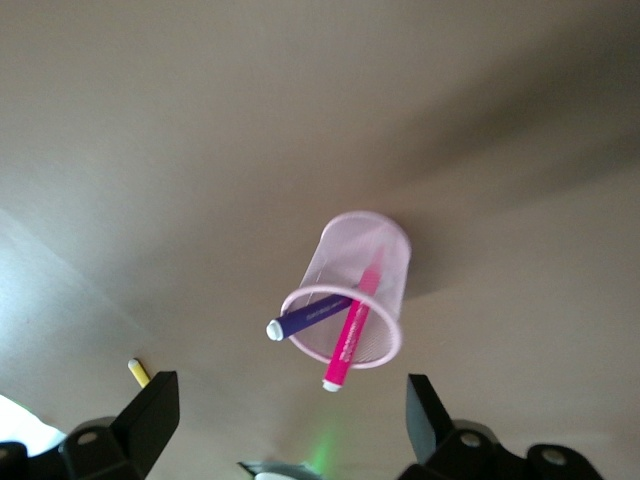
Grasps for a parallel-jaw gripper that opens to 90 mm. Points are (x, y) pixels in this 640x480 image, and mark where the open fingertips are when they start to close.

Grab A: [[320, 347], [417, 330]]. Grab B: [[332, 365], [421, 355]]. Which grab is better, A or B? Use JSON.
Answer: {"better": "A", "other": "slips"}

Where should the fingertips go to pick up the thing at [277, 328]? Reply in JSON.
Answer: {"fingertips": [[319, 347], [416, 321]]}

